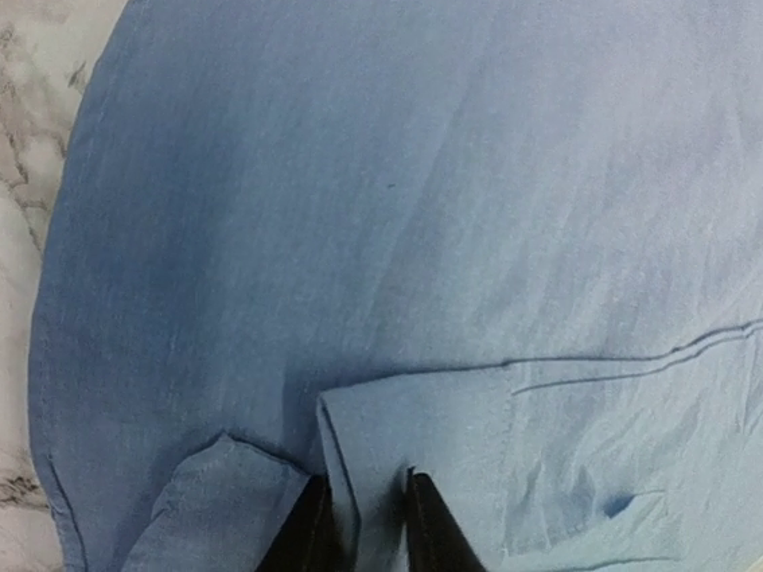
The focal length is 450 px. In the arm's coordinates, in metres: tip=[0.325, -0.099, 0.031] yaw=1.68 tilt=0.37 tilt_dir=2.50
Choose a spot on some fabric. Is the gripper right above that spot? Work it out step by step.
Fabric: at (389, 167)
Where the gripper would land: (356, 461)
Gap right in the image: about 0.012 m
Gap up in the image: about 0.072 m
Image right, in the arm's axes = (cos(yaw), sin(yaw)) = (cos(1.68), sin(1.68)) = (-0.109, 0.994)
Image up, in the arm's axes = (-sin(yaw), cos(yaw)) = (-0.994, -0.109)
Move = gap right * image right + gap up * image up = 0.012 * (-0.109, 0.994) + 0.072 * (-0.994, -0.109) = (-0.073, 0.004) m
Goal = tip + move = (0.325, -0.099) + (-0.073, 0.004) = (0.252, -0.095) m
Distance to move = sqrt((-0.073)^2 + 0.004^2) = 0.073 m
Lined up (within 0.02 m)? 0.073 >= 0.02, so no
